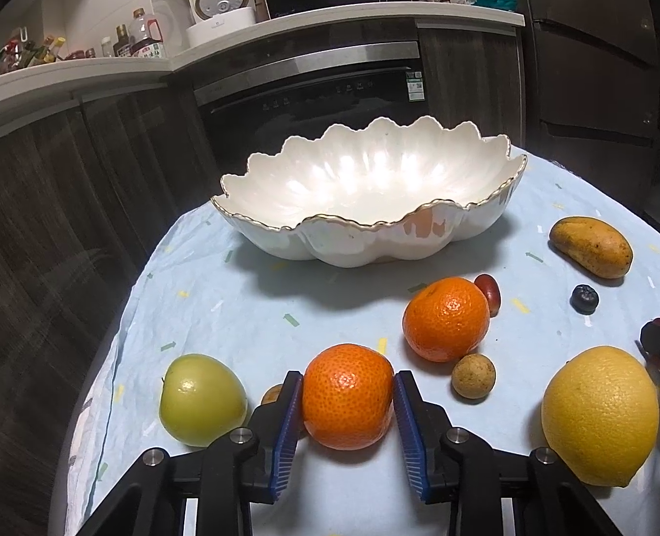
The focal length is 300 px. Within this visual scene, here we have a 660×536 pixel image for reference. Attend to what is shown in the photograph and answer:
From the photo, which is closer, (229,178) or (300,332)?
(300,332)

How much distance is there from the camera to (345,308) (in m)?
0.200

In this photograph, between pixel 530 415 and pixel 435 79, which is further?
pixel 435 79

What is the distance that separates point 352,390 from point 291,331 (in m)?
0.099

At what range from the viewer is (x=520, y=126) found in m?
0.732

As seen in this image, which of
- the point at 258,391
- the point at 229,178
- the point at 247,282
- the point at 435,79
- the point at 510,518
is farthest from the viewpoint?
the point at 435,79

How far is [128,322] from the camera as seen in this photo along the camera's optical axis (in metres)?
0.235

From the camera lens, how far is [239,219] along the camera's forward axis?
18.8 centimetres

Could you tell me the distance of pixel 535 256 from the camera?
0.653ft

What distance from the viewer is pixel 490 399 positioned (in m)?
0.124

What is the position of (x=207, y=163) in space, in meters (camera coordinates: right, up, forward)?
(-0.338, 0.294, 0.752)

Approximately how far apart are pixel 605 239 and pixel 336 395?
213 mm

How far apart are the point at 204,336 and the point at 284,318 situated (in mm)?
63

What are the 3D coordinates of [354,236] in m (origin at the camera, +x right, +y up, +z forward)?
(0.014, 0.018, 0.169)

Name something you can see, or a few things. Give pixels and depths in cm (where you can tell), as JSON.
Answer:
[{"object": "small brown fruit", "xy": [473, 377], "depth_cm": 11.9}, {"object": "big yellow citrus", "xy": [600, 414]}, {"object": "white scalloped bowl", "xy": [352, 190], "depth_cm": 35.3}, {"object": "counter", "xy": [57, 77]}, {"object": "oven", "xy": [313, 101], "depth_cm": 69.6}, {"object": "green apple", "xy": [202, 400], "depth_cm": 11.8}]

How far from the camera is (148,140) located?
1.632ft

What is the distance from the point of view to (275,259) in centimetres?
26.8

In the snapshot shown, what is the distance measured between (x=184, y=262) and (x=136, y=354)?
0.401 ft
